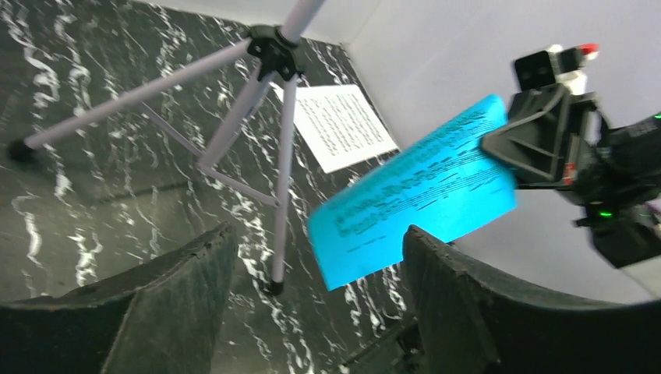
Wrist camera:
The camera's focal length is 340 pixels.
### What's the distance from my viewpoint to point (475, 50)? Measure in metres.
about 0.771 m

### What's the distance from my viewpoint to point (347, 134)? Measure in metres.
about 0.782 m

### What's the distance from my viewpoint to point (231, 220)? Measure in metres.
about 0.501 m

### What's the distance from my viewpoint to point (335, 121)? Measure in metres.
about 0.782 m

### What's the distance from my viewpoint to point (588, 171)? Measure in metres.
about 0.333 m

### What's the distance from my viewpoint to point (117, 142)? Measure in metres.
about 0.455 m

